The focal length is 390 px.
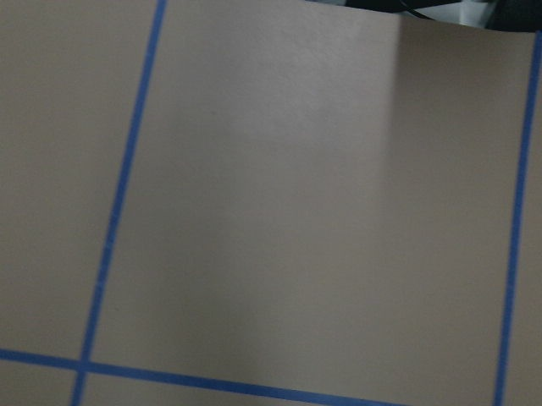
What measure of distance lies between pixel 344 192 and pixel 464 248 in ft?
0.438

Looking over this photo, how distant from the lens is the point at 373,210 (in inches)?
15.54

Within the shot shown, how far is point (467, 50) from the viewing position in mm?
416

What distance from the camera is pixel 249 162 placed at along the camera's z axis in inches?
15.54

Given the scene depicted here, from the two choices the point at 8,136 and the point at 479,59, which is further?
the point at 479,59

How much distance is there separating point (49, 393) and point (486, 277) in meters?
0.437

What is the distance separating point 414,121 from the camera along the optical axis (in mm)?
406

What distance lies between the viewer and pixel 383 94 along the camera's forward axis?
1.335ft

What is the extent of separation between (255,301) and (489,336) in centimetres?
23.5

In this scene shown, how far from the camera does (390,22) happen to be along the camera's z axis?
0.415m

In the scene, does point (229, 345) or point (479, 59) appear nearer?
point (229, 345)

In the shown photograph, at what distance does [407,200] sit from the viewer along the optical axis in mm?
397

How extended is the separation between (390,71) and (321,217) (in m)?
0.171

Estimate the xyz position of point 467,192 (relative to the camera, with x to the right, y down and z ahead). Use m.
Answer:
(0.199, -0.010, 0.400)

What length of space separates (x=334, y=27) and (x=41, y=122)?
314mm

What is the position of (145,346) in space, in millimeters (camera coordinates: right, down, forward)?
(-121, 138, 372)

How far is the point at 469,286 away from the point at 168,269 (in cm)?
29.8

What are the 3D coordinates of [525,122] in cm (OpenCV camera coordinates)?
(26.6, -8.4, 41.0)

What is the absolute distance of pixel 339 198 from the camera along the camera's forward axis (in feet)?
1.294

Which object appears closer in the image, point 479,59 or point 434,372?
point 434,372

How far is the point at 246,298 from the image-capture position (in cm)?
38.1
